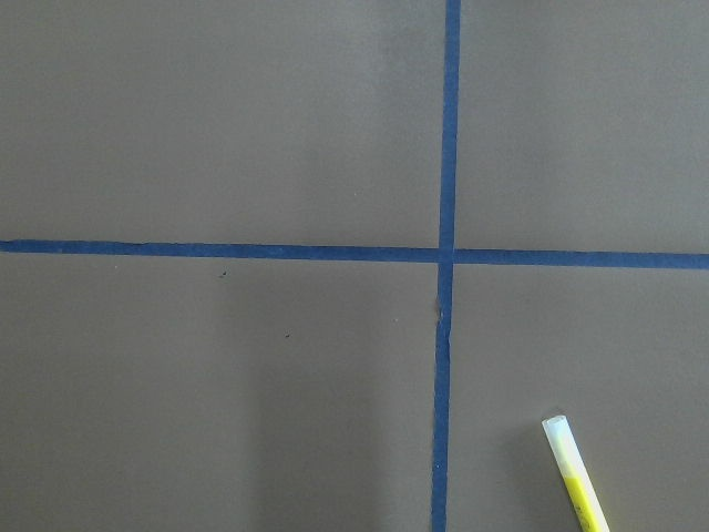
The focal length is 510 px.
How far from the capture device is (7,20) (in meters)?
0.40

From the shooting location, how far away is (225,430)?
368mm

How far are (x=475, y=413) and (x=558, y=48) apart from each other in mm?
258

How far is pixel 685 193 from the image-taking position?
1.114 feet

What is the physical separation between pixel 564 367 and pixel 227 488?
0.820ft

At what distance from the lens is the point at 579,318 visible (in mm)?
344

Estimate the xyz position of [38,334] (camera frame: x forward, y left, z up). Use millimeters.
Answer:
(388, 241, -53)

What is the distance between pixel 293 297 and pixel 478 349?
0.440 feet

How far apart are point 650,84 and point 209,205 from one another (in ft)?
1.04

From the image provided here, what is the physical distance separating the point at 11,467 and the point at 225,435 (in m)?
0.17

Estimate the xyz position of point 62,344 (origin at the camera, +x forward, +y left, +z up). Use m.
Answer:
(0.386, 0.221, -0.060)

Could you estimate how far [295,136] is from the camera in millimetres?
372

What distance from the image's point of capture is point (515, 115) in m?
0.35

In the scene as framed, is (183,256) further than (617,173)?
Yes

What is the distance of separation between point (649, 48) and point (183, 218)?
0.35 meters

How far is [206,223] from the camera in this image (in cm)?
37.7

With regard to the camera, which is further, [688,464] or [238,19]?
[238,19]

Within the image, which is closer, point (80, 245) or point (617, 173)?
point (617, 173)

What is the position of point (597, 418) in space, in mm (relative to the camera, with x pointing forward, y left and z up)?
(340, -161, -102)

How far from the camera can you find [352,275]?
1.190 feet

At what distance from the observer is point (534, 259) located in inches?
13.73
